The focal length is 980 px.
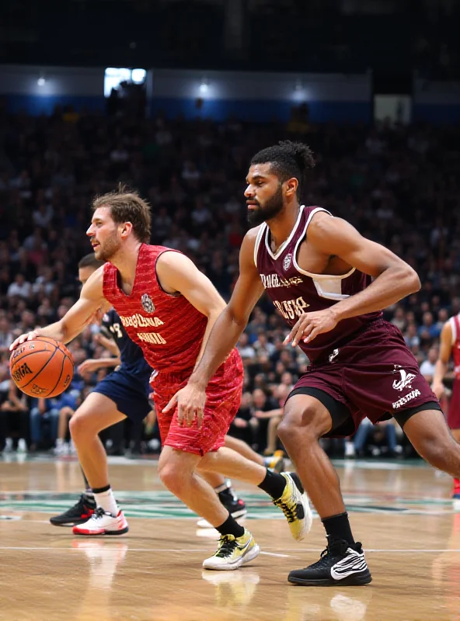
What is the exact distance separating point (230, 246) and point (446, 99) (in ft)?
31.9

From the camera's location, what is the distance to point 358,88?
26781 millimetres

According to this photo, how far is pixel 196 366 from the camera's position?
470 cm

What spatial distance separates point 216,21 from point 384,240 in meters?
7.74

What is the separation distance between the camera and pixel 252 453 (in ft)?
22.6

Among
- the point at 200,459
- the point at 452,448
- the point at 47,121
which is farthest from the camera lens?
the point at 47,121

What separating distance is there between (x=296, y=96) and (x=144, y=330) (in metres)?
22.3

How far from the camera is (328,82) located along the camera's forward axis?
26719mm

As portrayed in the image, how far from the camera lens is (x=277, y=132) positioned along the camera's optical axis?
24312 millimetres

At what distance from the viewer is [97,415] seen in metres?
6.46

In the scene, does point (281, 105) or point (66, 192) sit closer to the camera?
point (66, 192)

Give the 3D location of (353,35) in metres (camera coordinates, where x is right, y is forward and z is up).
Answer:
(3.14, 24.97, 7.02)

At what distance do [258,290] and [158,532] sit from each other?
226 centimetres

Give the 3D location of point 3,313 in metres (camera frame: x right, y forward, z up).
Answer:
(-3.76, 16.27, -0.05)

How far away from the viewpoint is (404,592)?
13.8 feet

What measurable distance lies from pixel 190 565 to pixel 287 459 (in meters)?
8.96

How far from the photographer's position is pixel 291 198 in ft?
15.4

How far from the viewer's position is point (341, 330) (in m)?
4.60

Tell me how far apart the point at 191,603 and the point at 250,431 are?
10.7 meters

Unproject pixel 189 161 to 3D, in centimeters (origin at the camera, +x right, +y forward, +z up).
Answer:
(-94, 2264, 346)

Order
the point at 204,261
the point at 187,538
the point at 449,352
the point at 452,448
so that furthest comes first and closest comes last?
the point at 204,261
the point at 449,352
the point at 187,538
the point at 452,448

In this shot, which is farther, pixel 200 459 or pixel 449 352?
pixel 449 352

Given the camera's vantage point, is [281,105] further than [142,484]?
Yes
